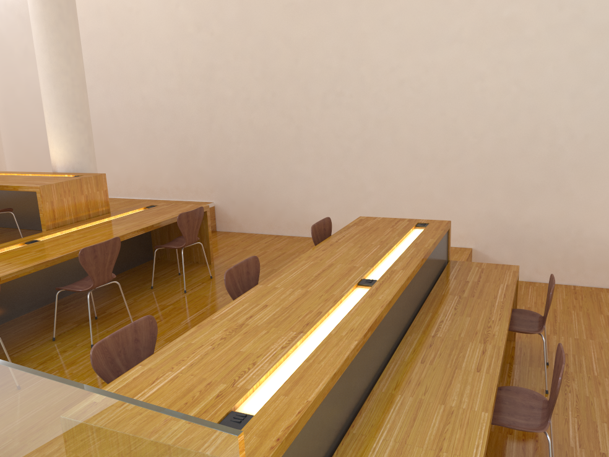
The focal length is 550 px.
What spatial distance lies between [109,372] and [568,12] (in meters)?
4.87

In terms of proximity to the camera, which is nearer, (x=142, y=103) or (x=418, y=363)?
(x=418, y=363)

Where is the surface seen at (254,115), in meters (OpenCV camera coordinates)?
(-0.59, -1.32, 6.43)

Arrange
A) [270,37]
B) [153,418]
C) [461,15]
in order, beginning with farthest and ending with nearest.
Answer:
[270,37]
[461,15]
[153,418]

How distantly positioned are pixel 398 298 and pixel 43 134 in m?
6.73

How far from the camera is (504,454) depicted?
2.96 meters

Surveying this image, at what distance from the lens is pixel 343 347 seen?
2.24 m

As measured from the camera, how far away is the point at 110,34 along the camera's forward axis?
275 inches

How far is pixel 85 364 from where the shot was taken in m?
3.52

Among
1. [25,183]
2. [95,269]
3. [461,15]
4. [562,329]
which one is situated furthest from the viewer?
[461,15]

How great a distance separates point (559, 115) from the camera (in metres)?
5.14

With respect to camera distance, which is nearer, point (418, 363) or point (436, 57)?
point (418, 363)

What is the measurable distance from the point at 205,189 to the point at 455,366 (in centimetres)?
484

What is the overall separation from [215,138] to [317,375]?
5101mm

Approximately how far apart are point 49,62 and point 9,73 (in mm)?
3208

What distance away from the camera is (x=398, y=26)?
554 centimetres

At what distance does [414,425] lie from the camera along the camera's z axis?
222 centimetres

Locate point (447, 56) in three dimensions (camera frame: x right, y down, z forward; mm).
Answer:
(1412, -1700, 5422)

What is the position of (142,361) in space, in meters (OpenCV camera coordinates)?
(-0.65, 0.53, 2.20)

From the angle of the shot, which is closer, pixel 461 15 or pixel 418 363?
pixel 418 363

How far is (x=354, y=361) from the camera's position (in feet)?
7.51

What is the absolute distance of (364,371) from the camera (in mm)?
2428

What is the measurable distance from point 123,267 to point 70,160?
1195mm
